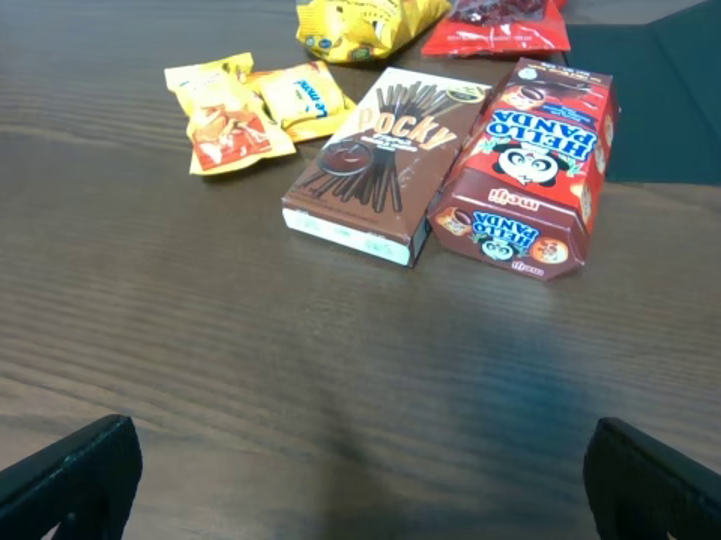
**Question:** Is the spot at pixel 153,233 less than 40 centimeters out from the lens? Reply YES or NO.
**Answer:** YES

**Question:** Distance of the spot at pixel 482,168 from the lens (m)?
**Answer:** I'd say 0.251 meters.

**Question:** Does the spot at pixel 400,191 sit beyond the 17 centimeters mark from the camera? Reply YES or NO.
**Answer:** YES

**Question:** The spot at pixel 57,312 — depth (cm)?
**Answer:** About 25.6 centimeters.

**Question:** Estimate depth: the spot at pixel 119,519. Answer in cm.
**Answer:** Roughly 8.9 centimeters from the viewpoint.

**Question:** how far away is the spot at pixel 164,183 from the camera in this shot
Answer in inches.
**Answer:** Roughly 12.5 inches from the viewpoint.

